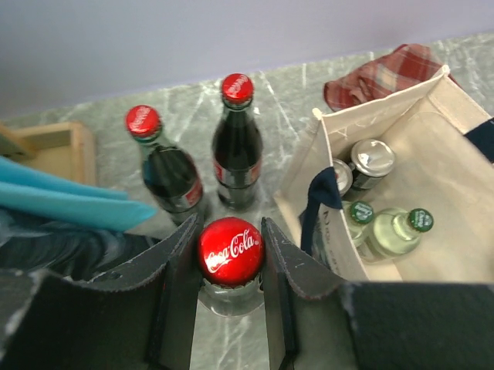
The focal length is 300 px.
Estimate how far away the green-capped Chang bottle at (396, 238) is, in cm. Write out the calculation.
True size: about 6.1 cm
Edge pixels: (389, 208), (401, 255)
Apparent size = sqrt((401 - 389)^2 + (255 - 208)^2) = 49 px
Depth = focal length * true size / apparent size = 300 * 6.1 / 49 = 37.3 cm
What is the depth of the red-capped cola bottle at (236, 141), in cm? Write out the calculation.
True size: about 5.3 cm
Edge pixels: (213, 141), (262, 141)
Apparent size = 262 - 213 = 49 px
Depth = focal length * true size / apparent size = 300 * 5.3 / 49 = 32.4 cm
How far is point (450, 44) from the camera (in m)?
0.651
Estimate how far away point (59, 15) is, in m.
0.414
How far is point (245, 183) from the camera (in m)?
0.377
